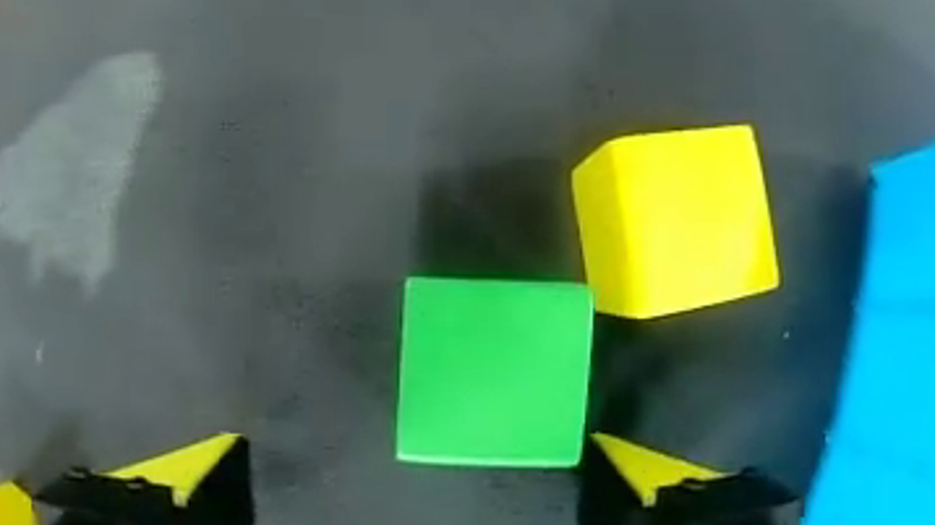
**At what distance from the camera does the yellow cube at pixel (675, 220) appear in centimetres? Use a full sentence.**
The yellow cube at pixel (675, 220) lies at roughly 8.2 cm from the camera.

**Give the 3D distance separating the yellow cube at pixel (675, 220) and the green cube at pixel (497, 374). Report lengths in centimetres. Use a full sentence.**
As the crow flies, the yellow cube at pixel (675, 220) to the green cube at pixel (497, 374) is 3.7 cm.

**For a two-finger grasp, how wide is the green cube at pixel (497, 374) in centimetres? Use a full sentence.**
The green cube at pixel (497, 374) measures 2.9 cm across.

